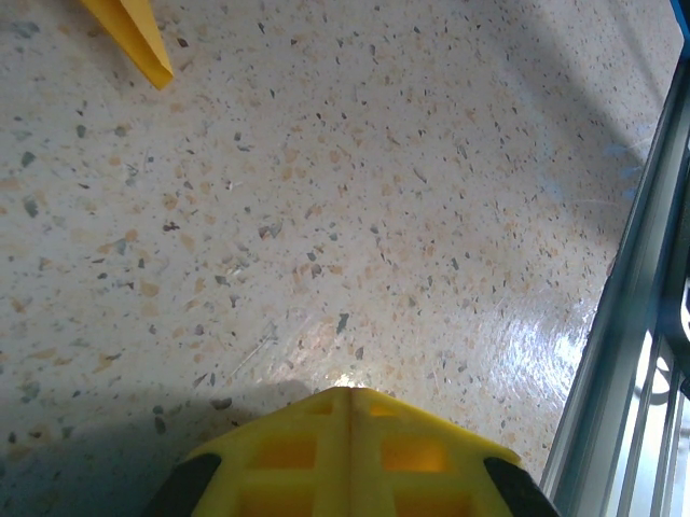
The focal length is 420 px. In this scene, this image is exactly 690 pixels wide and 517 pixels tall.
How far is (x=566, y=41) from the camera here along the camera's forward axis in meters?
0.22

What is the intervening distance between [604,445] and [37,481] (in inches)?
8.03

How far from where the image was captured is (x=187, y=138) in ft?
0.28

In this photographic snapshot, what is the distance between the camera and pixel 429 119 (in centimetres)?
13.8

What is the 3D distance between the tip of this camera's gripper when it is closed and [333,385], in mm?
8

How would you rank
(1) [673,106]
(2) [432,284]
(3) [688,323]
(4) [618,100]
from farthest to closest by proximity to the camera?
(1) [673,106] → (4) [618,100] → (3) [688,323] → (2) [432,284]

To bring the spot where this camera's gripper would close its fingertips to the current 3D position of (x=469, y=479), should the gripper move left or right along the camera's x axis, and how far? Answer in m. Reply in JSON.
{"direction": "right", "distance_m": 0.016}

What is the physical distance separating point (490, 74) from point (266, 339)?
14.0cm

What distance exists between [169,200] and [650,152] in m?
0.32

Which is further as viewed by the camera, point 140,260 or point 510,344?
point 510,344

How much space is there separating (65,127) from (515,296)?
0.14 m

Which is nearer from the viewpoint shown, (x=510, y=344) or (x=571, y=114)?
(x=510, y=344)

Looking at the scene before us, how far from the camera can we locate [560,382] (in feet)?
0.53

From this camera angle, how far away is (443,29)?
0.496 feet

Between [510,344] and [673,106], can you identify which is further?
[673,106]

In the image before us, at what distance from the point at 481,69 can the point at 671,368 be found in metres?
0.20

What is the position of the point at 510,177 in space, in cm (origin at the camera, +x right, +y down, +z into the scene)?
(6.5, -3.2, 16.3)

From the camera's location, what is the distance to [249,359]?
3.45 inches

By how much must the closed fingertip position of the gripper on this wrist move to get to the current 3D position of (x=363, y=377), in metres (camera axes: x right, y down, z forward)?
(0.003, -0.004, 0.012)

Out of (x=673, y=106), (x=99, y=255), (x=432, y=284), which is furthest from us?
(x=673, y=106)

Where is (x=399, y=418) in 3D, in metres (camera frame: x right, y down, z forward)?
(0.010, 0.029, 0.076)

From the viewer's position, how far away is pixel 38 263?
0.07 meters

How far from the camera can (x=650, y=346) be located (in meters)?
0.22

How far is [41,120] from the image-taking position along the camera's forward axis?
0.235 feet

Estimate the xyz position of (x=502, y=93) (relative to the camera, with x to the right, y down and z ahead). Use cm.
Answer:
(6.4, -6.7, 17.0)

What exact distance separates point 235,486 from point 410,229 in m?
0.09

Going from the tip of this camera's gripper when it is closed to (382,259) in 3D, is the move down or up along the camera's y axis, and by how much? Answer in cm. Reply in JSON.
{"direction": "up", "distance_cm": 3.4}
